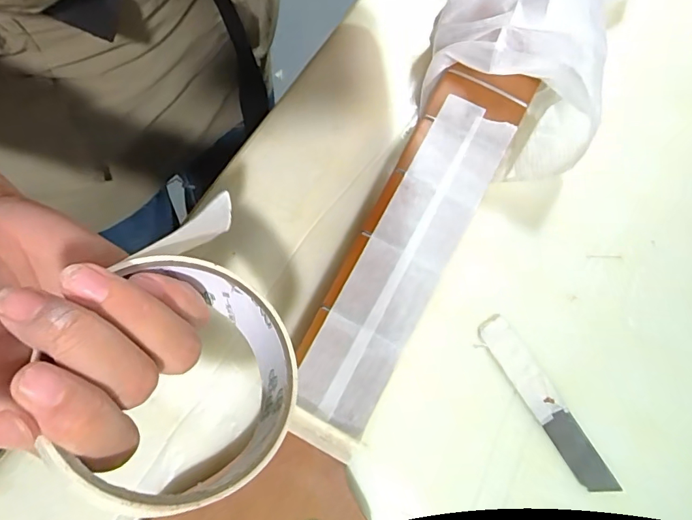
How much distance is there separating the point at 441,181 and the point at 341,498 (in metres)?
0.17

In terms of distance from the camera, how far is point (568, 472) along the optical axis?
0.24m

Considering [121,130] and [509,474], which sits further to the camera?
[121,130]

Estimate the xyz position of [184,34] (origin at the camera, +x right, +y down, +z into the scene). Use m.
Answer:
(-0.143, -0.199, 0.408)

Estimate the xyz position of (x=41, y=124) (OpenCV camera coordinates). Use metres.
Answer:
(-0.237, -0.106, 0.360)

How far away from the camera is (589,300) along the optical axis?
0.896ft

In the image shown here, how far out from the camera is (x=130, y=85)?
1.335 ft

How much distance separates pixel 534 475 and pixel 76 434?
0.22 meters

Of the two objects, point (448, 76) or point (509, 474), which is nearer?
point (509, 474)

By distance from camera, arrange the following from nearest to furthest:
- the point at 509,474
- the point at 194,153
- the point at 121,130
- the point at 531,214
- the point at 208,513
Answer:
1. the point at 208,513
2. the point at 509,474
3. the point at 531,214
4. the point at 121,130
5. the point at 194,153

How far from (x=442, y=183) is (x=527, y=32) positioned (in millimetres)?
98

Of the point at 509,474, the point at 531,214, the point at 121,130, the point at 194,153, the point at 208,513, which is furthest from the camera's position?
the point at 194,153

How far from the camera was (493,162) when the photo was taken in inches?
10.66

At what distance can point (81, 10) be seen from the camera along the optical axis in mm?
280

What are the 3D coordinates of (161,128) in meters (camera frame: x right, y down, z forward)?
(-0.184, -0.132, 0.462)

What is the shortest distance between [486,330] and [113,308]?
0.19 meters

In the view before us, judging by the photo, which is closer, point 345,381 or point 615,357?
point 345,381

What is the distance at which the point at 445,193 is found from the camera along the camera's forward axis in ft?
0.85

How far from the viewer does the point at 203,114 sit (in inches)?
19.10

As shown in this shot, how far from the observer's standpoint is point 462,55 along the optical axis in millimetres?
263

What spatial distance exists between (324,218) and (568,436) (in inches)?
7.15

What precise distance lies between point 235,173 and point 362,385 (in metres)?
0.15

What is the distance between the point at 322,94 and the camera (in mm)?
309
